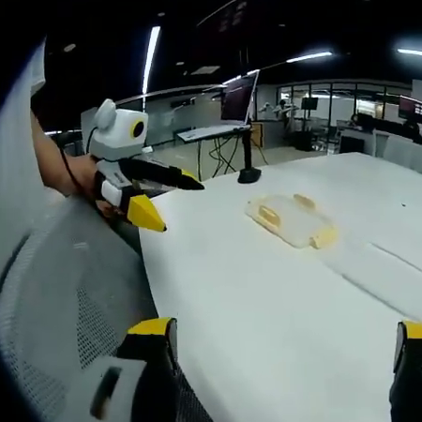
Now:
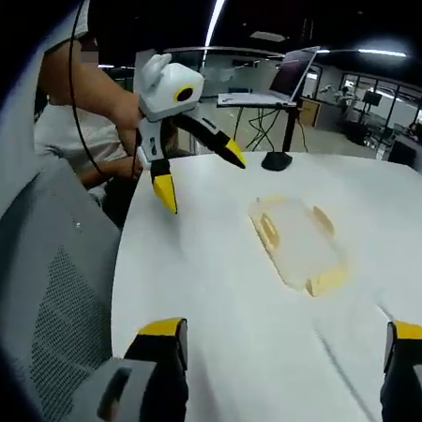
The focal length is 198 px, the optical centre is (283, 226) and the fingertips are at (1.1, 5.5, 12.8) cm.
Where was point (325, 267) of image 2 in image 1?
[319, 229]
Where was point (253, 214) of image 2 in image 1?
[250, 211]
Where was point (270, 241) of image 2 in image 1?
[272, 223]
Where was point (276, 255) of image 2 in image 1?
[279, 230]
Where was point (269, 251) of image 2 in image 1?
[272, 230]
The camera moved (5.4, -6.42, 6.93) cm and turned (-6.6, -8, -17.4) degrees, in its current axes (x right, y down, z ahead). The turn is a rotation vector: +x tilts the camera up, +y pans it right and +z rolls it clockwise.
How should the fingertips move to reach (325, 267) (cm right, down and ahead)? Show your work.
In image 1: (319, 229)
Lens distortion: small
With the camera's turn undone = (319, 229) rotated by (6.6, 8, 17.4) degrees = (349, 221)
Shift in y = 221 - 267 = -46 px
Pixels from centre = 221 - 226 = -5 px
Depth = (focal length * move down - pixels from centre * move ahead) / shift = (198 * (-6.42) - (-5) * 6.93) / (-46) = (-1271.16 - (-34.65)) / (-46) = -1236.51 / (-46) = 26.9 cm
Right of the camera ≈ 5.9 cm
Down from the camera ≈ 5.8 cm
From the fingertips = (right, down, depth) - fingertips = (5.9, 5.8, 26.9) - (1.1, 5.5, 12.8) = (4.8, 0.3, 14.1) cm
Between the fingers? no
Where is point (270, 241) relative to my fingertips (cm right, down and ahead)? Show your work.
In image 1: (272, 223)
Lens distortion: small
With the camera's turn undone = (272, 223) rotated by (6.6, 8, 17.4) degrees = (304, 201)
Shift in y = 201 - 241 = -40 px
Pixels from centre = 201 - 226 = -25 px
Depth = (focal length * move down - pixels from centre * move ahead) / shift = (198 * (-6.42) - (-25) * 6.93) / (-40) = (-1271.16 - (-173.25)) / (-40) = -1097.91 / (-40) = 27.4 cm
Right of the camera = (x - centre x) * depth / focal length = (270 - 283) * 27.4 / 198 = -1.8 cm
Down from the camera = (y - centre y) * depth / focal length = (241 - 226) * 27.4 / 198 = 2.1 cm
From the fingertips = (right, down, depth) - fingertips = (-1.8, 2.1, 27.4) - (1.1, 5.5, 12.8) = (-2.9, -3.4, 14.6) cm
Between the fingers? no
